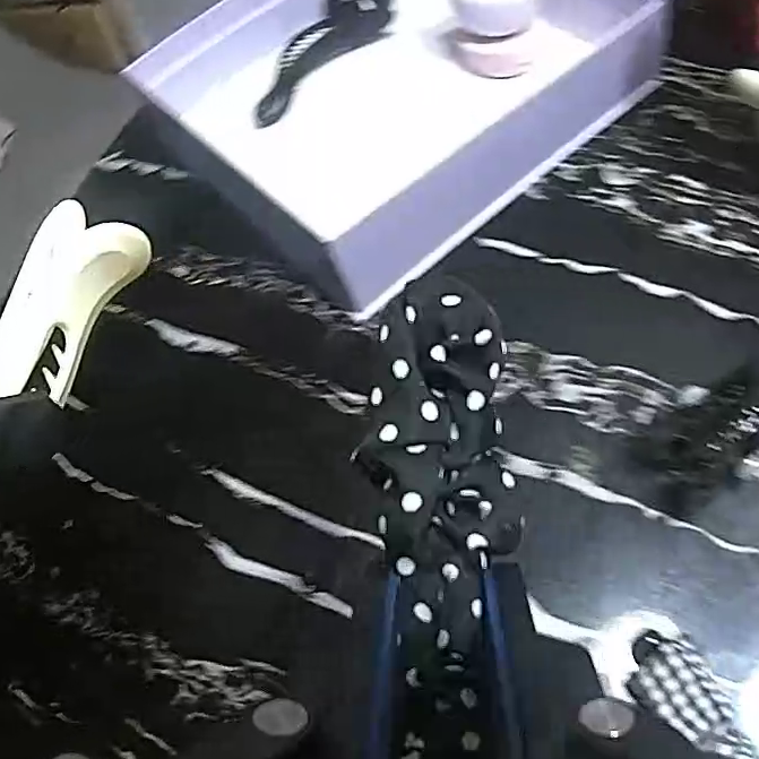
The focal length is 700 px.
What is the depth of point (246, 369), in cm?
32.3
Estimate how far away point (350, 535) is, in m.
0.28
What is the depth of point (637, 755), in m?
0.07
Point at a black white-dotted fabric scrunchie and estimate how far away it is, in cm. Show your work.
Position in the image: (445, 519)
Edges: (387, 557), (516, 545)
Apparent span = sqrt((516 - 387)^2 + (557 - 545)^2) = 130 px
Real span: about 2.2 cm
Distance from the camera = focal length * real span / apparent span = 700 * 2.2 / 130 = 11.8 cm
